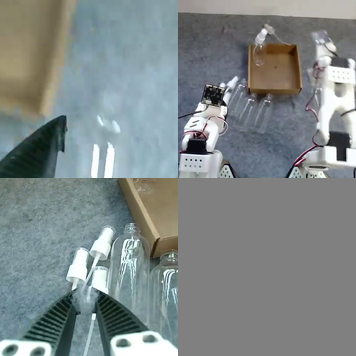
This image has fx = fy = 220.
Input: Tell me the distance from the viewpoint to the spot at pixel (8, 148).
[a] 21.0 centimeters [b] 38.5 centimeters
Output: a
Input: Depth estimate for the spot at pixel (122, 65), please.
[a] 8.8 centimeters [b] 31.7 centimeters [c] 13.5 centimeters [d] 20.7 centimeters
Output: d
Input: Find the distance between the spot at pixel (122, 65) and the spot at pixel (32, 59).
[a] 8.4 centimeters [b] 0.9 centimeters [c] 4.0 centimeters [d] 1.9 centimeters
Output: a
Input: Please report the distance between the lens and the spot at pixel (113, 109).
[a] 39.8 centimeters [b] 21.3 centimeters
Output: b
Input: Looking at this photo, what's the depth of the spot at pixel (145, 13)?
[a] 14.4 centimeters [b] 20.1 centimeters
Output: b
